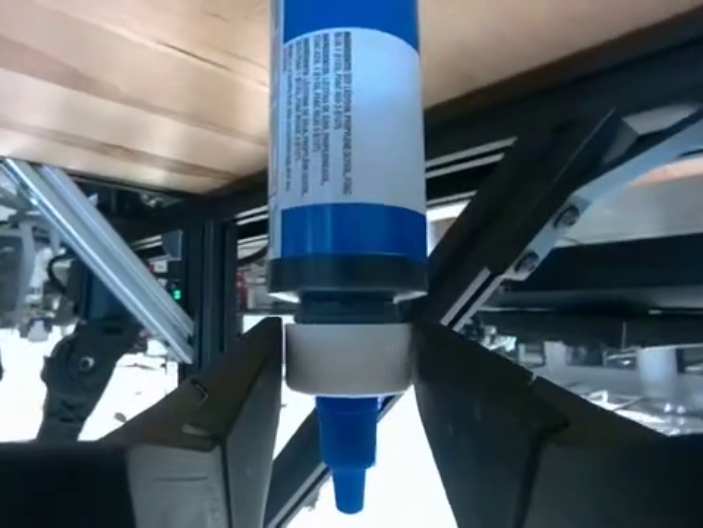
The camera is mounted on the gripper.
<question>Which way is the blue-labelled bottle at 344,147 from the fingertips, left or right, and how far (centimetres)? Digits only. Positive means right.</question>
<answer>-0.4</answer>
